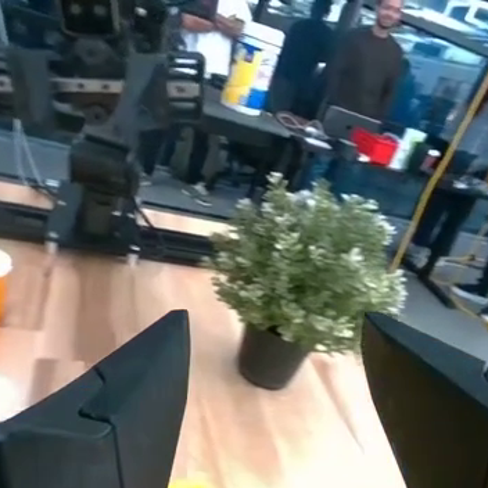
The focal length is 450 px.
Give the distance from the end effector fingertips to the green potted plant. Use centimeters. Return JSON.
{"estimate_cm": 29.3}
